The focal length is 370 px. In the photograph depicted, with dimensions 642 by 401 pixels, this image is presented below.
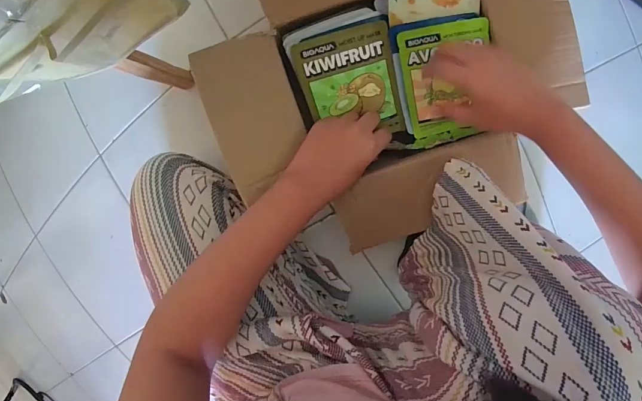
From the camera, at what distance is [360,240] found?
18.73 inches

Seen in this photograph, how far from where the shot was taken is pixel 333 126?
15.50 inches

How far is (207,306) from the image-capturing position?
0.305 m

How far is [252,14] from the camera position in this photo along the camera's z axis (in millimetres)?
469

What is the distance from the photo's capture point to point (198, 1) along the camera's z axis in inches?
18.93

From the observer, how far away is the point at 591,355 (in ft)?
0.478

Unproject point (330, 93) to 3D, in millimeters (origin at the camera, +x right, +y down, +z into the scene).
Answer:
(9, -125, 422)

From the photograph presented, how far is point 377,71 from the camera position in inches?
16.40

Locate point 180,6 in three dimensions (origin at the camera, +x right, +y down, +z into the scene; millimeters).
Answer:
(-151, -191, 317)

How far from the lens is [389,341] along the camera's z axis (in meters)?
0.355

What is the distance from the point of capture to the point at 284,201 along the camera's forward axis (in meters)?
0.358

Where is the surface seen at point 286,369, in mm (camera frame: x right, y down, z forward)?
(-48, 198, 406)
